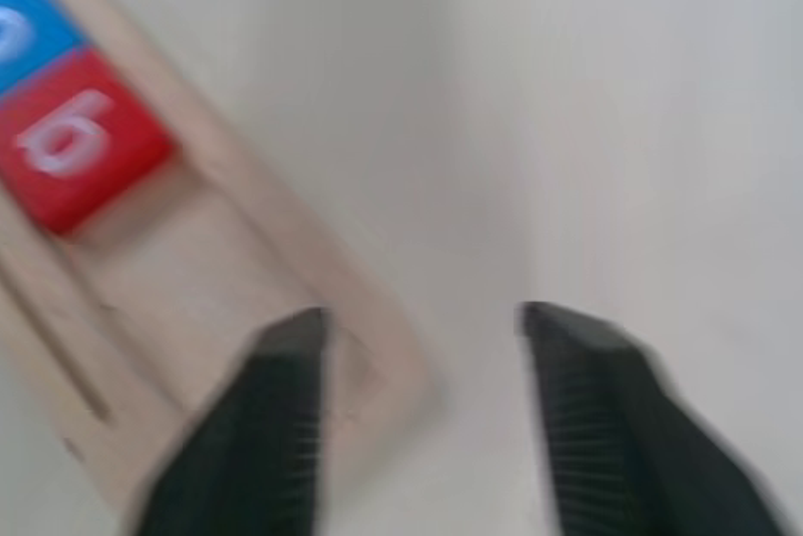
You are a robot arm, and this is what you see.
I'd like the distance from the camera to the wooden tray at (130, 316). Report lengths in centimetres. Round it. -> 13
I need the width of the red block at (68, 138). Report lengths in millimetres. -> 31
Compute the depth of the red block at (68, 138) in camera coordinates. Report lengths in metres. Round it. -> 0.14
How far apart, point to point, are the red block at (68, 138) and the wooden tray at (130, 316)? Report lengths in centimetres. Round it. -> 4
